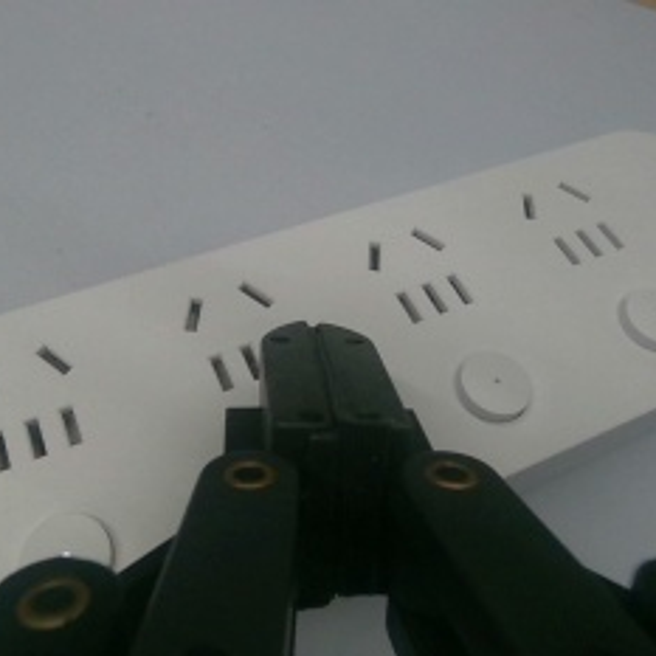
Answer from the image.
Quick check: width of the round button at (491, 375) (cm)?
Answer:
Around 1.4 centimetres, I'd say.
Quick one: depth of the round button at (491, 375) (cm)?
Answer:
Maybe 11.8 centimetres.
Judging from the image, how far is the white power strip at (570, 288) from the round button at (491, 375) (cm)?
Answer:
3.2 centimetres or so.
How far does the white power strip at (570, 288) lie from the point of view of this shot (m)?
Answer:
Depth: 0.132 metres.
